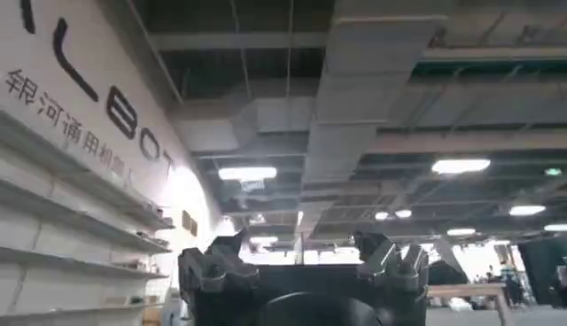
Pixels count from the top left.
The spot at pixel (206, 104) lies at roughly 403 cm from the camera.
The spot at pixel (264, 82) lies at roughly 400 cm from the camera.
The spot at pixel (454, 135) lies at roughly 486 cm from the camera.
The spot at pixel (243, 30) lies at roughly 313 cm from the camera.
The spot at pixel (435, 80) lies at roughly 394 cm from the camera.
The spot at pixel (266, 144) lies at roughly 471 cm from the camera.
